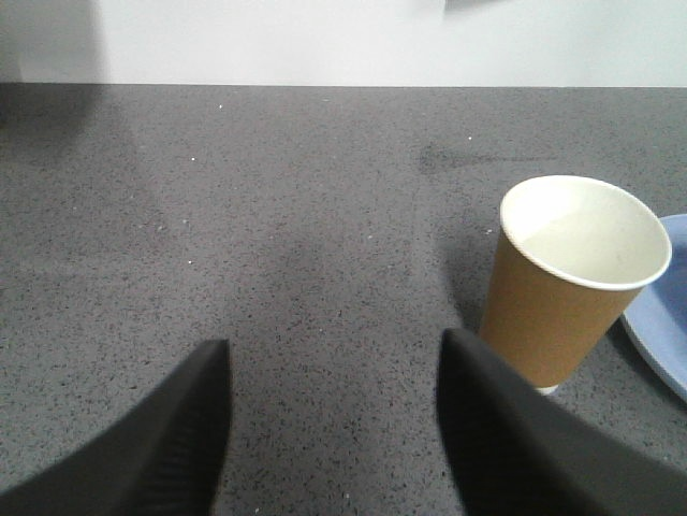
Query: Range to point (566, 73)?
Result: It's 65.2cm away.
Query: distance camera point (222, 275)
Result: The depth is 43.2cm.
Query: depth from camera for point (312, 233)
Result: I'd estimate 47.1cm.
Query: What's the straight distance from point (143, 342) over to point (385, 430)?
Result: roughly 18.3cm
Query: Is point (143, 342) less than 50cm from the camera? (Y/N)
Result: Y
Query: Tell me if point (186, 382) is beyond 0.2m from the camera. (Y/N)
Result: N
